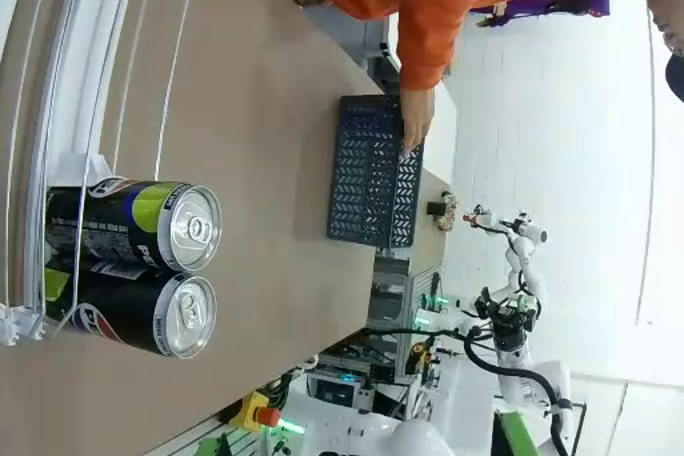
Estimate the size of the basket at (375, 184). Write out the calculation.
True span ~ 27.7 cm
Opposite edges: (369, 245), (384, 96)
Apparent span = sqrt((384 - 369)**2 + (245 - 96)**2) = 150 px
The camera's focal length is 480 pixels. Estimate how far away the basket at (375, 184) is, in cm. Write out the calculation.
Depth = focal length * true span / apparent span = 480 * 27.7 / 150 = 88.6 cm
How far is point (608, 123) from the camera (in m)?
3.836
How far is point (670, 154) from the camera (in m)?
3.649
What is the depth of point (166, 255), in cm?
27.9
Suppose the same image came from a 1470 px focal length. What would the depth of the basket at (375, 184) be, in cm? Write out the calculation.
Depth = focal length * true span / apparent span = 1470 * 27.7 / 150 = 271.5 cm
